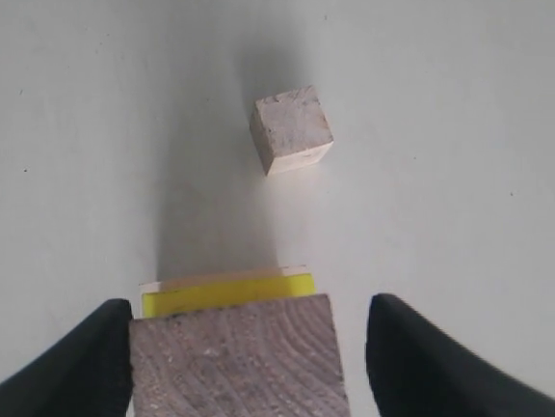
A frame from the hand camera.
> quick check: the tiny cube at 290,130 left or right of the tool tip
The answer is right.
> Moving forward 300mm along where it's aimed, does the hand stay short of the tiny cube at 290,130? Yes or no?
No.
> How far vertically does the tiny cube at 290,130 sit from the gripper's forward line, in the gripper's own frame?
Around 12mm up, I think.
